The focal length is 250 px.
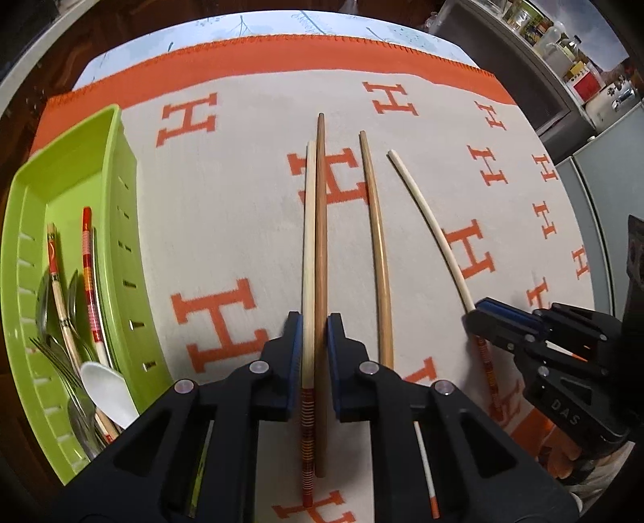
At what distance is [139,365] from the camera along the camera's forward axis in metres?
0.081

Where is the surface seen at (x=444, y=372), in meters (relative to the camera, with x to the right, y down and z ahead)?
(0.085, 0.078, 0.135)

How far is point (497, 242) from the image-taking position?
17.0 centimetres

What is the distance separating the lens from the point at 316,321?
0.129 meters

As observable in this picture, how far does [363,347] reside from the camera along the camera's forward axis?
0.308 feet

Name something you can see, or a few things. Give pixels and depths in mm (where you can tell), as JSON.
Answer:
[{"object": "white blanket", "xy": [226, 200], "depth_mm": 137}, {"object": "green tray", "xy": [76, 161]}, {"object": "white spoon", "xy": [107, 392]}]

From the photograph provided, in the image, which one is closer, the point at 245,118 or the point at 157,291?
the point at 157,291

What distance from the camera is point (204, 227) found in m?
0.132

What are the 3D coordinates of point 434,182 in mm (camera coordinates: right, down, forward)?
(91, -56, 170)

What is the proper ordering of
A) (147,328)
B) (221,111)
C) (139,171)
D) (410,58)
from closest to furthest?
(147,328) < (139,171) < (221,111) < (410,58)

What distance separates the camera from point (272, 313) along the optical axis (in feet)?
0.418

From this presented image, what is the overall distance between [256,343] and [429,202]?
0.148 m

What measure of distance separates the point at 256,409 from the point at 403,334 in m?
0.100

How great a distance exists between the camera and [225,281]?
4.99 inches

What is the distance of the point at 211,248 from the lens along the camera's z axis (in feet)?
0.425

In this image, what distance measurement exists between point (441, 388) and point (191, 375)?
11.9 centimetres

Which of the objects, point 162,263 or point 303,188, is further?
point 303,188

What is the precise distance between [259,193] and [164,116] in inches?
4.29
